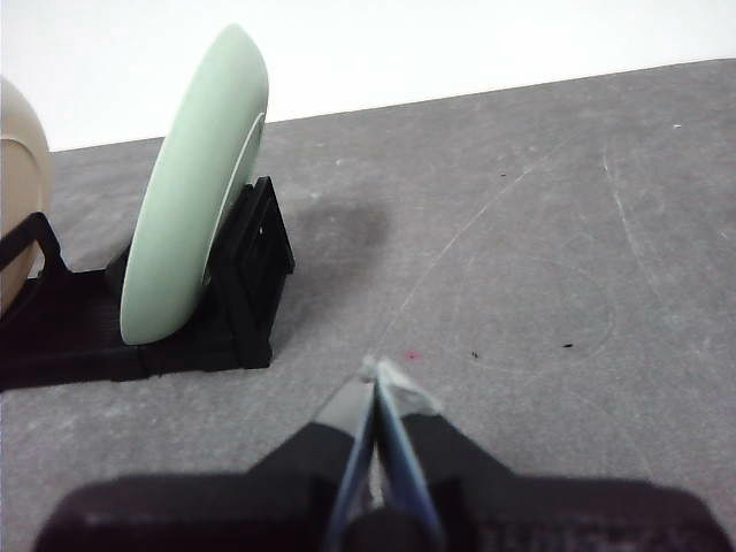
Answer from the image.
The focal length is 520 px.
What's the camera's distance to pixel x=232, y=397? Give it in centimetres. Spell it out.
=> thirty centimetres
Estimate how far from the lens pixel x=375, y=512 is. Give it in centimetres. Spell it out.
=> seventeen centimetres
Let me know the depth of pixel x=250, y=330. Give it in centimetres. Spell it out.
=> thirty-one centimetres
